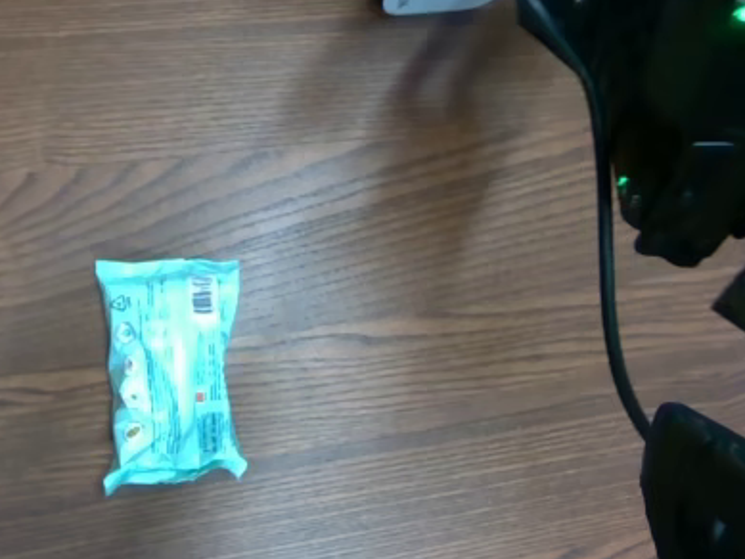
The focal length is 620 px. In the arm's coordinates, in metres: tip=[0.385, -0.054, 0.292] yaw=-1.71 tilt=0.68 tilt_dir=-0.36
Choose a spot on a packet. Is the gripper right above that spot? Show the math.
Packet: at (171, 299)
Spot straight below the gripper: (218, 371)
Offset right in the image ≈ -0.030 m
Offset up in the image ≈ 0.042 m
Image right, in the arm's axes = (cos(yaw), sin(yaw)) = (cos(-1.71), sin(-1.71)) = (-0.139, -0.990)
Image up, in the arm's axes = (-sin(yaw), cos(yaw)) = (0.990, -0.139)
Move = offset right · image right + offset up · image up = -0.030 · (-0.139, -0.990) + 0.042 · (0.990, -0.139) = (0.046, 0.024) m
Goal = tip + move = (0.385, -0.054) + (0.046, 0.024) = (0.431, -0.030) m
Length of the move = √(0.046² + 0.024²) = 0.052 m
Lined up (within 0.02 m)? 0.052 ≥ 0.02, so no
